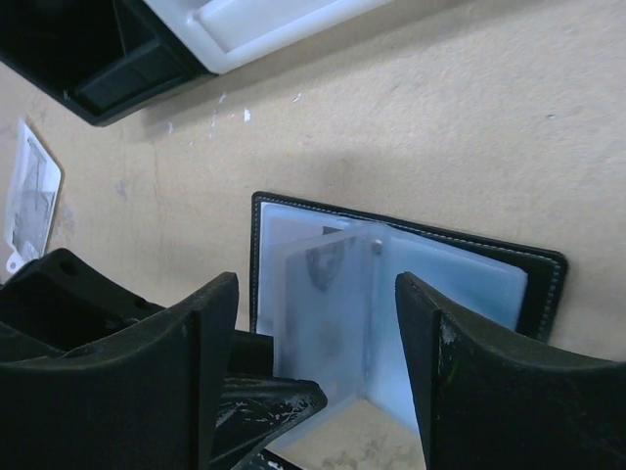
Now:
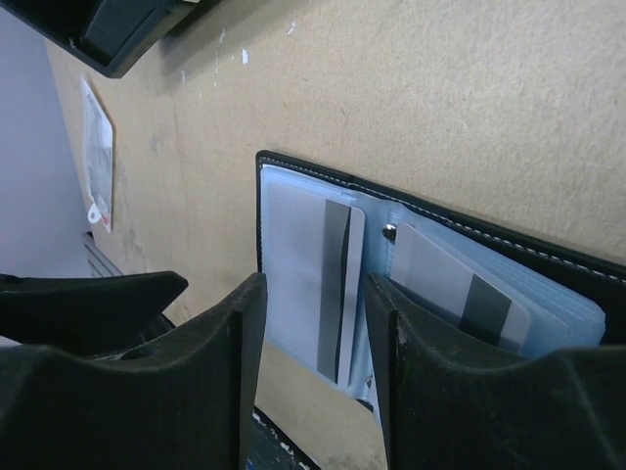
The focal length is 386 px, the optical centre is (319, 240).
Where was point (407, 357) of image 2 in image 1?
on the gripper
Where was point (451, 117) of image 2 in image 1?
[433, 166]
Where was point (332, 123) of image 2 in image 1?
[334, 170]
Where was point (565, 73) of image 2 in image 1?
[507, 141]
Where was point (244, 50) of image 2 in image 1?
[246, 110]
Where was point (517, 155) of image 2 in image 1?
[480, 190]
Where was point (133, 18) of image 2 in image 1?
[148, 79]
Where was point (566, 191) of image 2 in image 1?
[513, 211]
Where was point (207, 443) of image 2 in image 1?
on the gripper
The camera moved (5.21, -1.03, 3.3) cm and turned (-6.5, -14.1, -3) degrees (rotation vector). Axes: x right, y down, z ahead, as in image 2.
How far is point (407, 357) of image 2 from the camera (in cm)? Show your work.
Match in image 1: it moves with the camera, so can't triangulate
Estimated depth ≈ 8.6 cm
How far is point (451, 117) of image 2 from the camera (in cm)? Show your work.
Match in image 1: (433, 166)
Lens distortion: small
Corrected for the turn = (433, 166) rotated by (6.5, 14.1, 3) degrees = (558, 117)
Parallax in x = 558 − 451 = 107 px
Pixels from centre = 558 − 319 = 239 px
Depth = (focal length × move right − pixels from centre × move ahead) ÷ parallax = (386 × 5.21 − 239 × 3.3) ÷ 107 = (2011.06 − 788.7) ÷ 107 = 1222.36 ÷ 107 = 11.4 cm
